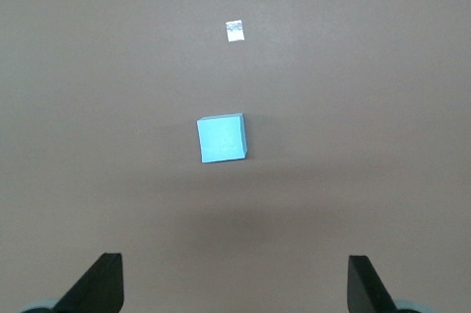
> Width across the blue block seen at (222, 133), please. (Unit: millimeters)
around 64 mm
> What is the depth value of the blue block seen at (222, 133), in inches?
around 21.3 in
